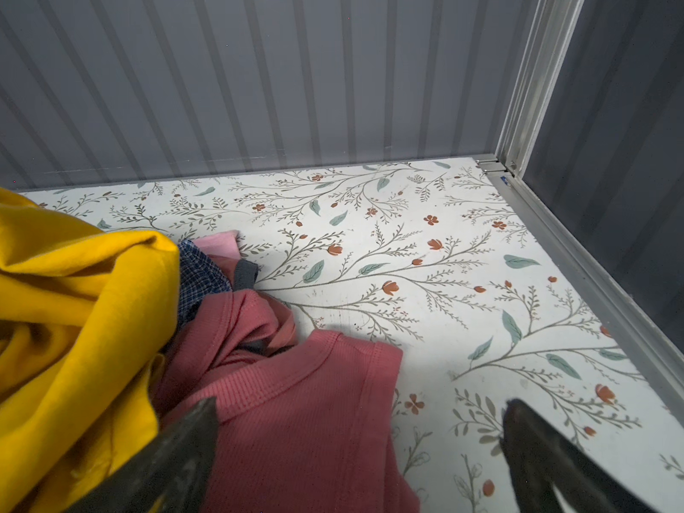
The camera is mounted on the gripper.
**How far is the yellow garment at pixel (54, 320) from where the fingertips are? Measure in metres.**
I'd put it at 0.156m.

